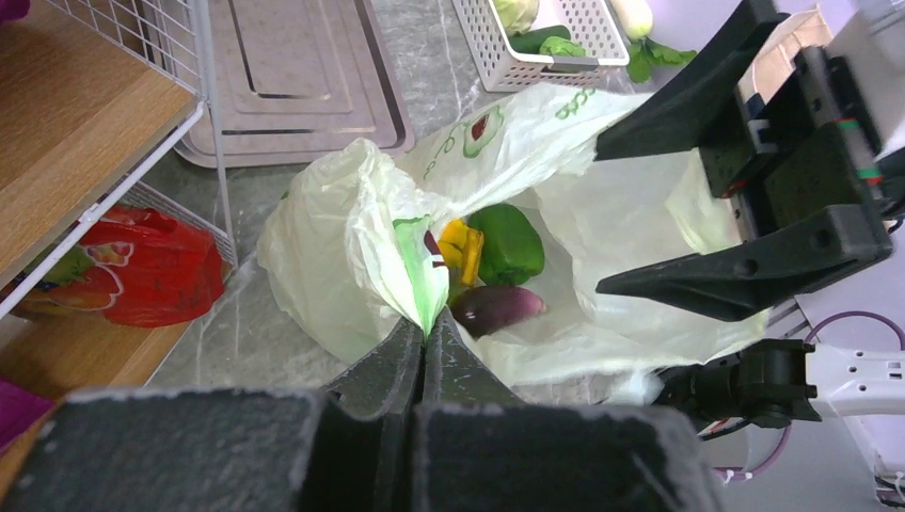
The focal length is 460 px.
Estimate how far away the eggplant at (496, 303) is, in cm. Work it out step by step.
Real size ≈ 3.9 cm
Edges: (489, 286), (505, 326)
Size in pixels = √((505 − 489)² + (326 − 286)²) = 43 px
Depth = focal length × real size / size in pixels = 460 × 3.9 / 43 = 41.7 cm
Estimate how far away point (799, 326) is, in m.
0.730
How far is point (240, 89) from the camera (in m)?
0.485
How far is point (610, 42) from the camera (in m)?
0.667
